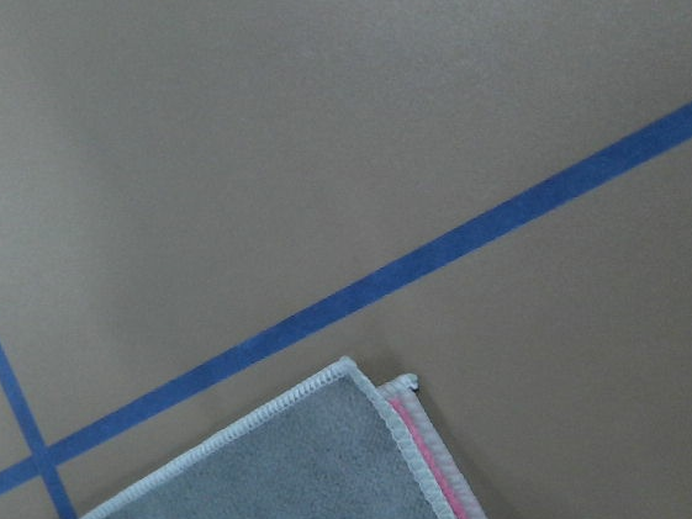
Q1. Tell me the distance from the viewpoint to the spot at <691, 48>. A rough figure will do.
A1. 18cm

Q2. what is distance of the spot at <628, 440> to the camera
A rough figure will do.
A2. 19cm

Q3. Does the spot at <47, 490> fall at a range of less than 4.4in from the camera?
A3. no

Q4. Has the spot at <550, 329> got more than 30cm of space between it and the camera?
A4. no

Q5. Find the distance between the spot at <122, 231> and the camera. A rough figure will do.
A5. 25cm

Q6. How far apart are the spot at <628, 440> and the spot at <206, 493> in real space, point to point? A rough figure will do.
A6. 16cm

